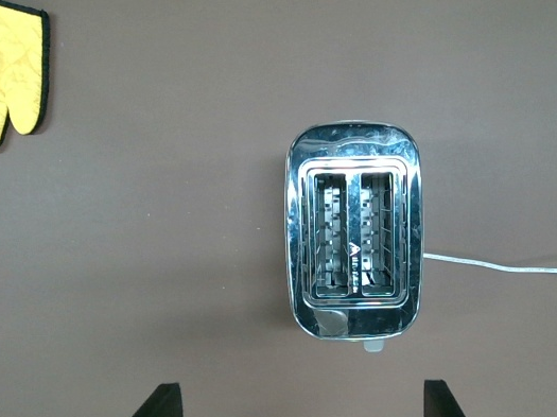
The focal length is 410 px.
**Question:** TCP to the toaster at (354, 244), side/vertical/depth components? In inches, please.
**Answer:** 1.6 inches to the right, 0.7 inches up and 12.2 inches forward

